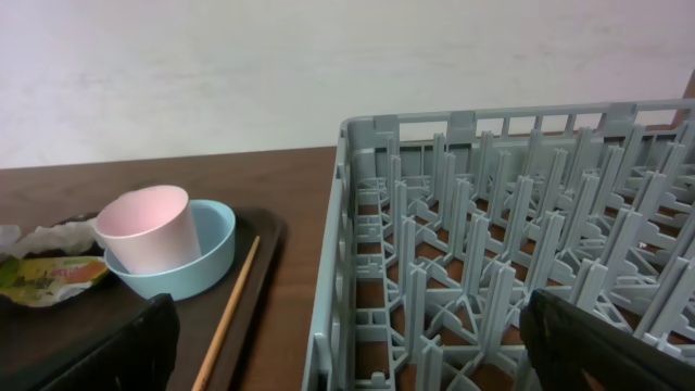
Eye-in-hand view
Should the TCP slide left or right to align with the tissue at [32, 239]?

left

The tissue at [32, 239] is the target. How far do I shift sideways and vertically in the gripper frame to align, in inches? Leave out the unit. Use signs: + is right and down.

(-13.4, 5.2)

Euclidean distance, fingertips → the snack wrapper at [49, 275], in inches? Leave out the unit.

15.1

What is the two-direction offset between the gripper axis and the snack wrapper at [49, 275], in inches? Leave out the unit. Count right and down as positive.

(-11.5, 5.7)

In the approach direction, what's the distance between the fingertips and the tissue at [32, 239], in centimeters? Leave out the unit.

25.0

